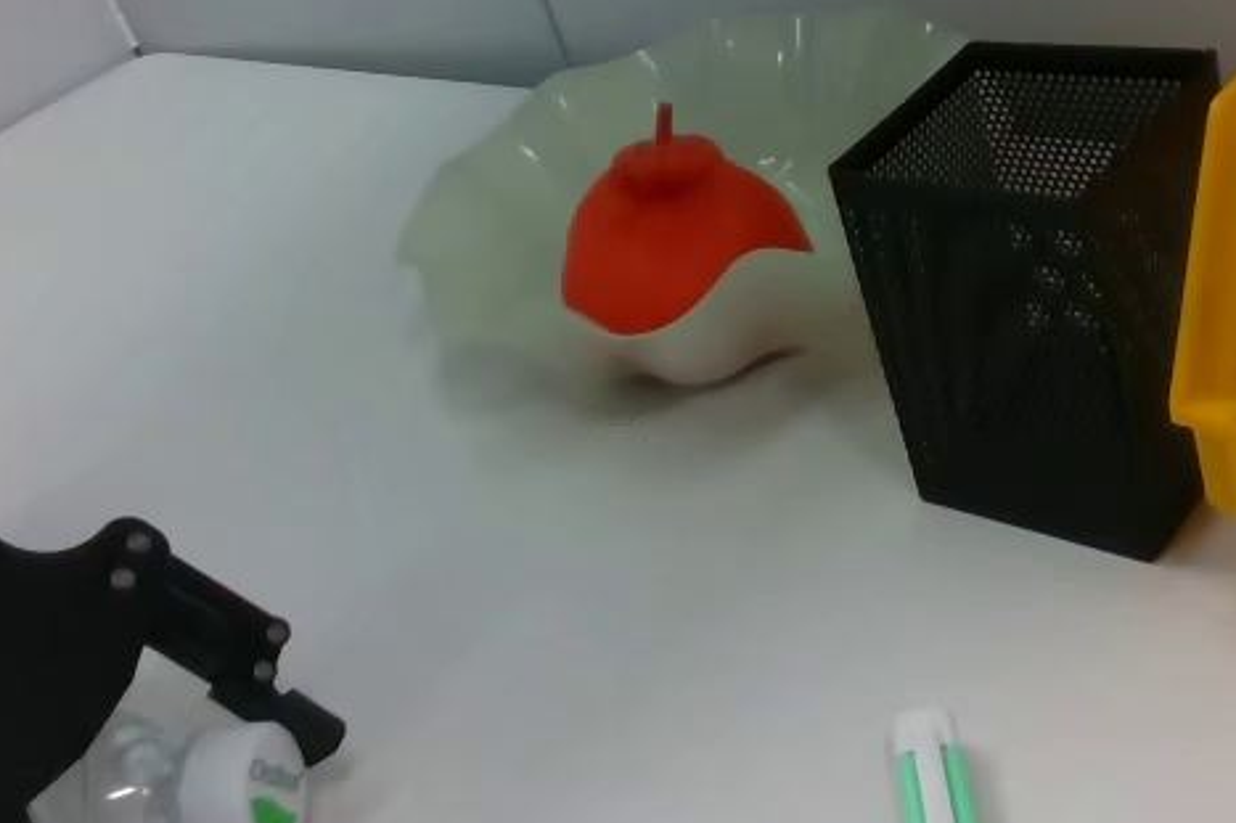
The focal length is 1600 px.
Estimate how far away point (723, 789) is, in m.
0.384
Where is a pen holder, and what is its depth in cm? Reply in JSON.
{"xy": [1017, 202], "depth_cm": 36.8}
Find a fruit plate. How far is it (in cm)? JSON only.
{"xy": [795, 86], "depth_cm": 62.7}
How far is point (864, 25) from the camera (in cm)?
60.8
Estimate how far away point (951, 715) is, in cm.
37.9
